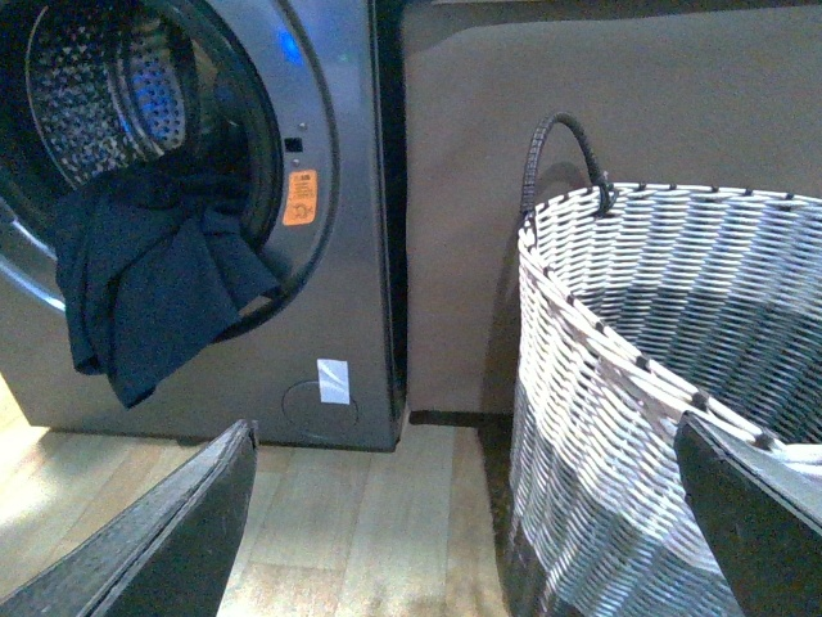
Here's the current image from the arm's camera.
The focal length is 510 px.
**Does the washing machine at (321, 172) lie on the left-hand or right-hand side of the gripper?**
The washing machine at (321, 172)? left.

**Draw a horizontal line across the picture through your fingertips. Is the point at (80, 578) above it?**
Nope.

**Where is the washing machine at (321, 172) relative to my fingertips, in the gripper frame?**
Go 9.4cm to the left, 5.6cm down and 40.9cm forward.

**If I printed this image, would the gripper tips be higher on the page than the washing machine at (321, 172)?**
Nope.

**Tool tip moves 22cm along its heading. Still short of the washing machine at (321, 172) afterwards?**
yep

